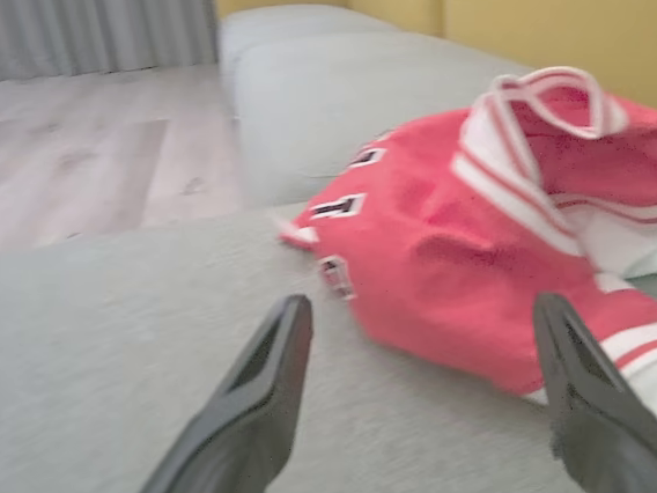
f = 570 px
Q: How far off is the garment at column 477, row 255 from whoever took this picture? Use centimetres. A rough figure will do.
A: 21 centimeters
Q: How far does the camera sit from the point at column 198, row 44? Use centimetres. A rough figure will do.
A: 350 centimeters
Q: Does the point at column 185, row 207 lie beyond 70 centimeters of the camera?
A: yes
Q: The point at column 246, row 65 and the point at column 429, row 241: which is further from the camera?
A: the point at column 246, row 65
